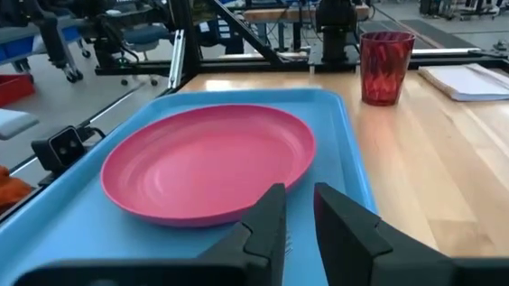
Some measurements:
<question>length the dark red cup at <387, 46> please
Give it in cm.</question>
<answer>It's 12.5 centimetres long.</answer>
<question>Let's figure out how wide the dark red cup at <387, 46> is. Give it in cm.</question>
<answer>I'd say 7.4 centimetres.</answer>
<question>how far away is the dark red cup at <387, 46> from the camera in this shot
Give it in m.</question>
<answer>I'd say 0.460 metres.</answer>
